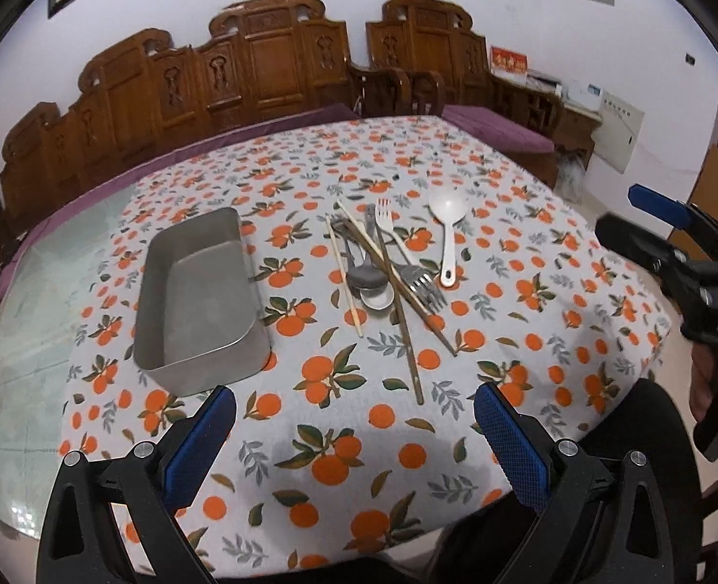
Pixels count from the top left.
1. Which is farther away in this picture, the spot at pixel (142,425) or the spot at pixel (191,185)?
the spot at pixel (191,185)
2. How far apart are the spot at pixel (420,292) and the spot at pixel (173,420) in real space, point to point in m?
0.272 meters
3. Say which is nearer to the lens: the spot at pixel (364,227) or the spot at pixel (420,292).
the spot at pixel (420,292)
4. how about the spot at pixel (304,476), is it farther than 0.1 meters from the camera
yes
